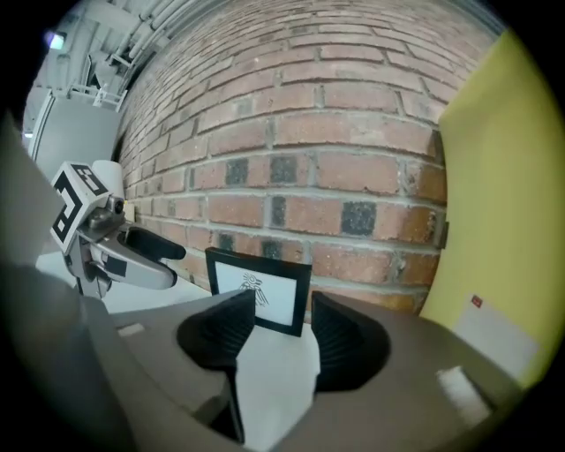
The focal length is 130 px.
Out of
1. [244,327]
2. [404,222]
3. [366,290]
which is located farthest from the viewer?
[366,290]

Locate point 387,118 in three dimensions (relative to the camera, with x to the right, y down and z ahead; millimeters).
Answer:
(138, -145, 122)

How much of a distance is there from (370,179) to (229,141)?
224 millimetres

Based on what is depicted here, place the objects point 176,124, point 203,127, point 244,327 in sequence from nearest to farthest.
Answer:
point 244,327, point 203,127, point 176,124

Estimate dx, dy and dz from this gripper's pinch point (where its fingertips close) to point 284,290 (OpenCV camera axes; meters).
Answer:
(0.008, 0.027, 0.049)

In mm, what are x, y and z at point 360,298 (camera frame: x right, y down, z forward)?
(106, 101, 158)

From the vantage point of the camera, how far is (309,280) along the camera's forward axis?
5.73 inches

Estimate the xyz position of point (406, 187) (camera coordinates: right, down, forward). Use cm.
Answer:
(15.1, -4.8, 12.7)

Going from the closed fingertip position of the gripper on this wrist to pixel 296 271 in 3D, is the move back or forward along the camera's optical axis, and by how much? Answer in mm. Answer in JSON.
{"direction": "forward", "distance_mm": 40}

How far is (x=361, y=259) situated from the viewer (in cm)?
15.4

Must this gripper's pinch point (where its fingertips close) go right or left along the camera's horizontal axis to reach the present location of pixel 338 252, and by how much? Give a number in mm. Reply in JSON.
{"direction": "right", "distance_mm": 77}

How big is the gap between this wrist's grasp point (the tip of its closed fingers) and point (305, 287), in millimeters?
54

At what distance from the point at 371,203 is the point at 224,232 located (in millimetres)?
222

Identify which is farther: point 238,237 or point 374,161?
point 238,237

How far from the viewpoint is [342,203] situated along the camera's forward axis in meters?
0.156

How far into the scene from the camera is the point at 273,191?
0.182m

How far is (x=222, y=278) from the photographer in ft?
0.596

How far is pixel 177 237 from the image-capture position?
26.6 centimetres

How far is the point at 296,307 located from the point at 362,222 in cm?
13.5

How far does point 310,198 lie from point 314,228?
1.54 inches

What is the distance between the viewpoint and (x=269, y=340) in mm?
150

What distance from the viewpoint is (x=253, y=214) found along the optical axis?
0.195 meters

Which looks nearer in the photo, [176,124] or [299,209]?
[299,209]

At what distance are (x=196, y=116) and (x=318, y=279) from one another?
413 millimetres

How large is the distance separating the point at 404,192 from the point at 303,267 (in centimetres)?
15.6

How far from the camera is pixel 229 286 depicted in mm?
180

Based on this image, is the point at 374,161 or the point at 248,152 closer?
the point at 374,161
